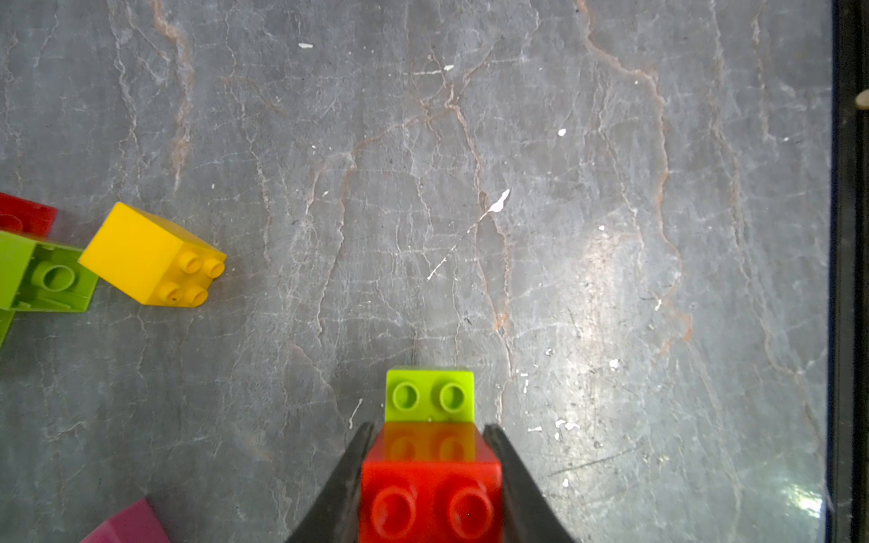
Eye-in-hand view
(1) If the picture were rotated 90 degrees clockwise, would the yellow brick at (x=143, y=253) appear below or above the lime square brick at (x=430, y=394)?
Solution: above
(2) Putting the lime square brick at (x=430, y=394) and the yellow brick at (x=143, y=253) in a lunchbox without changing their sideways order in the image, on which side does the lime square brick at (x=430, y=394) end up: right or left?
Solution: right
